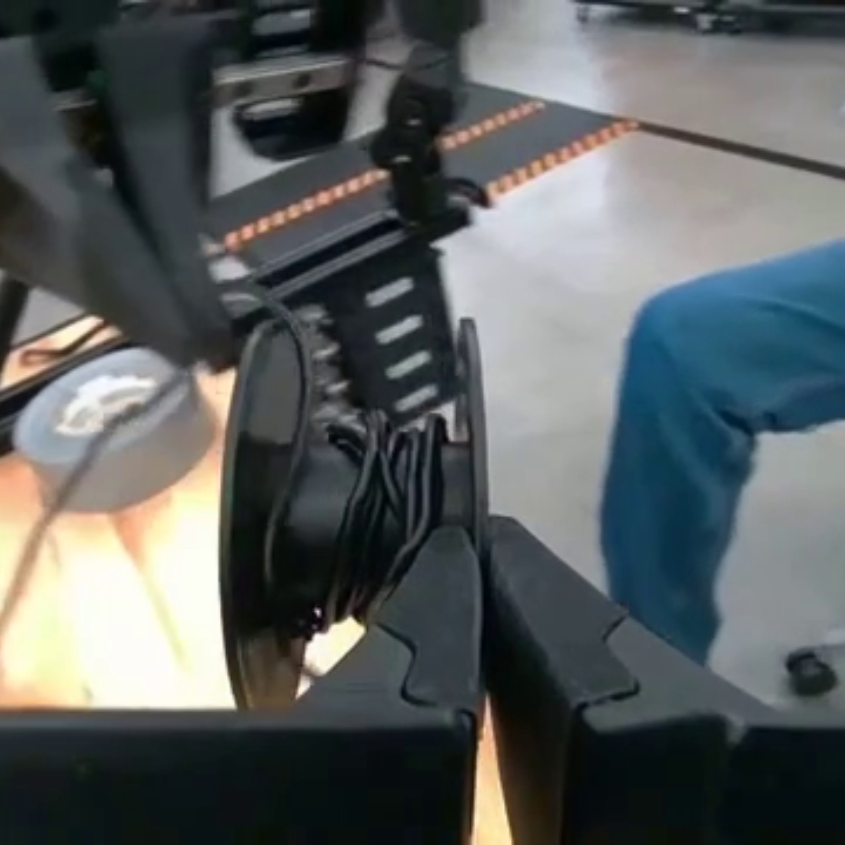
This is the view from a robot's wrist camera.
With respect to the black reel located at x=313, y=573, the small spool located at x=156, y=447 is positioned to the left in the frame.
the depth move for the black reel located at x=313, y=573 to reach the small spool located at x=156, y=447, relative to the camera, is farther
